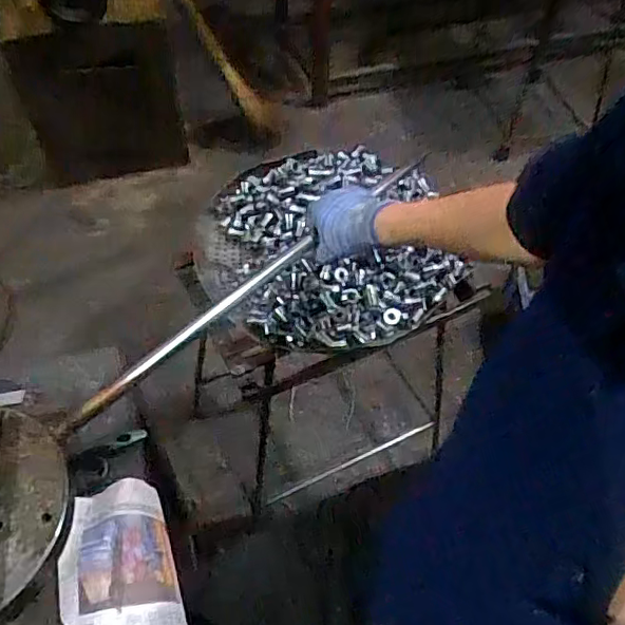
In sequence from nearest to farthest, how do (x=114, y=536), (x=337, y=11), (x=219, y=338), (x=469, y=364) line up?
(x=114, y=536), (x=219, y=338), (x=469, y=364), (x=337, y=11)

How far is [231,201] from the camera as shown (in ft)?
2.981

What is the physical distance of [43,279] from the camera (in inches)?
63.64

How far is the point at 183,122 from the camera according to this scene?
222.2 centimetres

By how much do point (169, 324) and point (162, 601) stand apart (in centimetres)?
135.0

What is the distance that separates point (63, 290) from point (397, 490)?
1.306m

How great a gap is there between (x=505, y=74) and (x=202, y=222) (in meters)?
1.802

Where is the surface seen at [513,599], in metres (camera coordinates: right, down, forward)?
(0.192, 0.273, 0.567)

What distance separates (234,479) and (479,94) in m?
1.682

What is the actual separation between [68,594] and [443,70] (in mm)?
2527

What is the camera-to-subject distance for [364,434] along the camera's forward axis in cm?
148.7

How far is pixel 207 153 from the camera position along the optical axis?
2.029 m

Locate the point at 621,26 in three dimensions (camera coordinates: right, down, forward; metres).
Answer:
(1.217, -1.126, 2.348)

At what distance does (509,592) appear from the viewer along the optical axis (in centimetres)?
57.0

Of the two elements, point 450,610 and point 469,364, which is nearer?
point 450,610

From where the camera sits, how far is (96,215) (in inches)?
76.16

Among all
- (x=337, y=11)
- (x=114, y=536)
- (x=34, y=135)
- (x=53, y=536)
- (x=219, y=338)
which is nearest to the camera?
(x=53, y=536)

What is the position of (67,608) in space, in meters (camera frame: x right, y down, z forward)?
(-0.211, 0.255, 0.513)

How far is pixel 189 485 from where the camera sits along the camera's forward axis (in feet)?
4.469

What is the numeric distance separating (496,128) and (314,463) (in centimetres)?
149.2

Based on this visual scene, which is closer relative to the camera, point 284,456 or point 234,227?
point 234,227

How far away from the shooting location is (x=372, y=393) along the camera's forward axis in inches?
58.75

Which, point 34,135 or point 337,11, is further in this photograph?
point 337,11
